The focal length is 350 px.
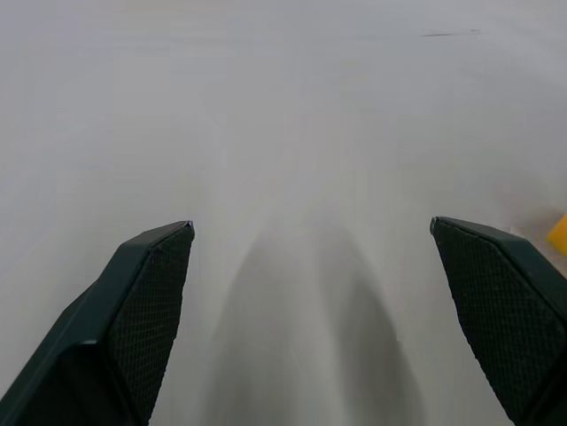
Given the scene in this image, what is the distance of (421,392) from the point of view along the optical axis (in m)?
0.100

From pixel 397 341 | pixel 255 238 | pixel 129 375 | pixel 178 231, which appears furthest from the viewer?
pixel 255 238

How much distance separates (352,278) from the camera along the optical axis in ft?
0.423

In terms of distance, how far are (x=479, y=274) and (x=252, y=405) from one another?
69 mm

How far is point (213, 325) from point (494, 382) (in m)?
0.078

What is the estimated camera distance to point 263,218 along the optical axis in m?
0.148

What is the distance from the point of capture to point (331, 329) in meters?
0.114

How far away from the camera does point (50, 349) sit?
54mm

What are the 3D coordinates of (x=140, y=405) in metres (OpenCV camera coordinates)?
(-0.027, 0.036, 0.064)

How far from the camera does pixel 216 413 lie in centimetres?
9.3

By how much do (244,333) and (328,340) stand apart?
2.7cm

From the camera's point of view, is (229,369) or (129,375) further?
(229,369)

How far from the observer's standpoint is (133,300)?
0.063 m

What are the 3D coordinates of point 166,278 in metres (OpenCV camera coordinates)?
(-0.026, 0.015, 0.079)

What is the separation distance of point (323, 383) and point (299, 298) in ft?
0.096

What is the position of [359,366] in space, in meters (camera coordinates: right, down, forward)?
(0.023, 0.048, 0.106)

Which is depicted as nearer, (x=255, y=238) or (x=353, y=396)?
(x=353, y=396)

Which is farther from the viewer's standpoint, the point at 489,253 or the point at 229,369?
the point at 229,369

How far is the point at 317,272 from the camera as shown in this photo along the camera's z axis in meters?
0.130

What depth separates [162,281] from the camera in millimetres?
76

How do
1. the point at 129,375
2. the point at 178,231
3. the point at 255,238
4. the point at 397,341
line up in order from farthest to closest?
the point at 255,238
the point at 397,341
the point at 178,231
the point at 129,375

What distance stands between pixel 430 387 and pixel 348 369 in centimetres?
2.4
